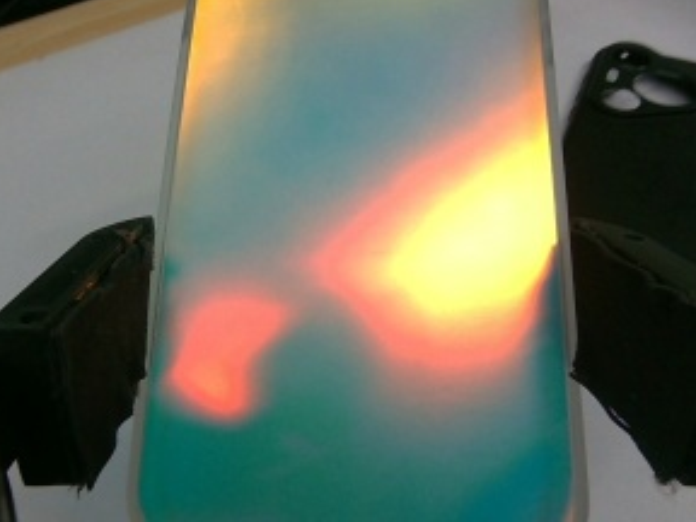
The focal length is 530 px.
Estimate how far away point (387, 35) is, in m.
0.088
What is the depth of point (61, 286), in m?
0.073
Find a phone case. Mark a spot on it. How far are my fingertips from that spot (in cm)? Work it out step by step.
Where the fingertips would meet: at (357, 262), depth ≈ 11.2 cm
Phone case: at (356, 387), depth ≈ 7.9 cm
Ahead = object depth − fingertip depth = 7.9 − 11.2 = -3.3 cm
Right of the fingertips ≈ -0.3 cm
Down from the fingertips ≈ 1.7 cm
Straight-line distance = √(ahead² + right² + down²) = √((-3.3)² + (-0.3)² + 1.7²) = 3.7 cm
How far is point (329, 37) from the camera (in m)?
0.087
